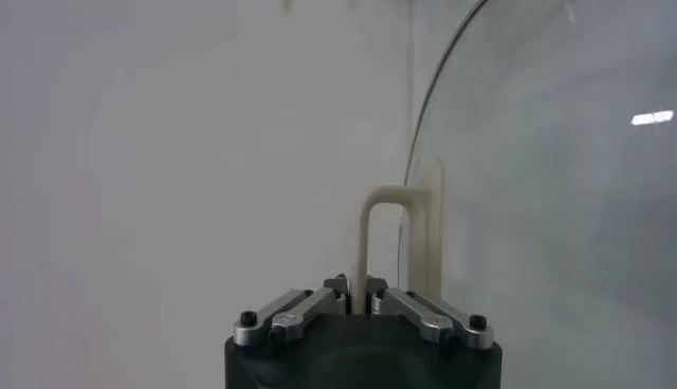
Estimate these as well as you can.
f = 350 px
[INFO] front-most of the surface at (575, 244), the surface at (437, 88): surface at (575, 244)
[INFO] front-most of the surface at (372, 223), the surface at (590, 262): surface at (590, 262)
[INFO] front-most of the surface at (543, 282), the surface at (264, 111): surface at (543, 282)
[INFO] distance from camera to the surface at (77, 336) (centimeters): 58
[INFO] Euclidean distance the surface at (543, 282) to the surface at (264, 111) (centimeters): 46
